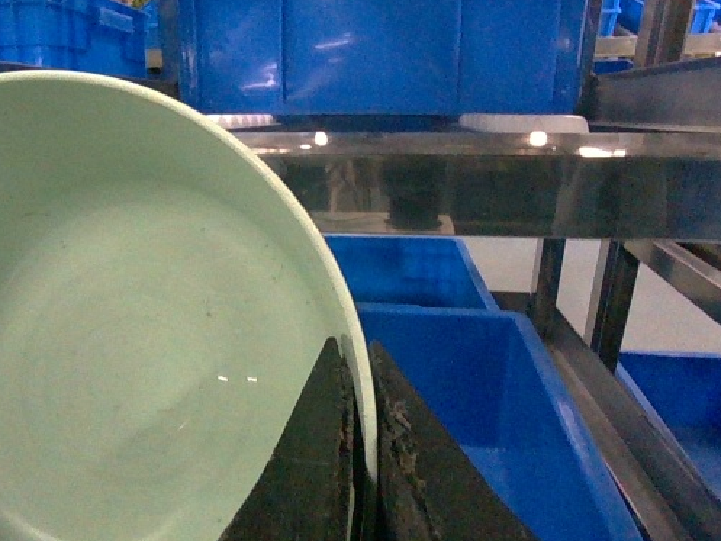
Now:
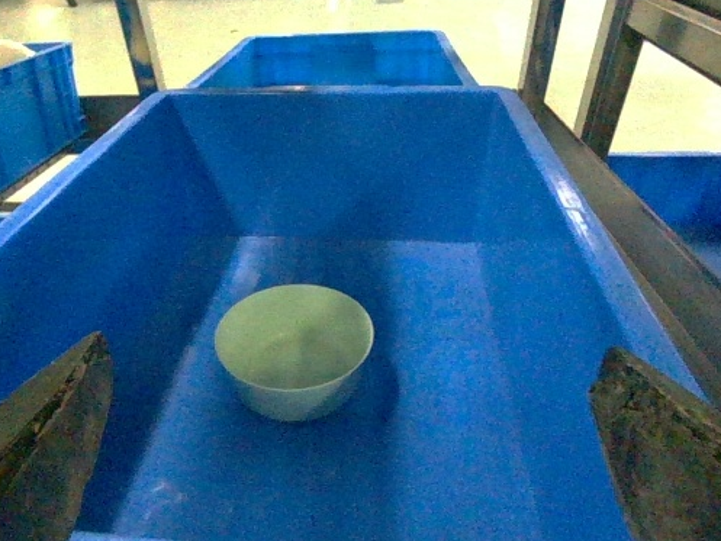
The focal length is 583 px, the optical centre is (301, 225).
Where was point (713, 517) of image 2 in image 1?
on the gripper
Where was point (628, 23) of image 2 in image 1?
[625, 248]
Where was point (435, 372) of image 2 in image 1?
out of view
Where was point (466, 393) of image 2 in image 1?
out of view
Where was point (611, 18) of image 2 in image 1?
[609, 241]
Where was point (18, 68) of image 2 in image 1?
hidden
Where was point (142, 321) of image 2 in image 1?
hidden
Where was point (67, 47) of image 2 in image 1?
hidden
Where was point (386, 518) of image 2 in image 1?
out of view
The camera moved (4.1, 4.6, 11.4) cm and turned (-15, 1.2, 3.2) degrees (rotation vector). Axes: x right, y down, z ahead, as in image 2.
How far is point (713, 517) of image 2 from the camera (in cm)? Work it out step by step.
In image 1: it moves with the camera, so can't triangulate
Depth ≈ 7.4 cm
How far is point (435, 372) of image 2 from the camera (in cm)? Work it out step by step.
In image 1: out of view, so can't triangulate
Depth ≈ 46.4 cm
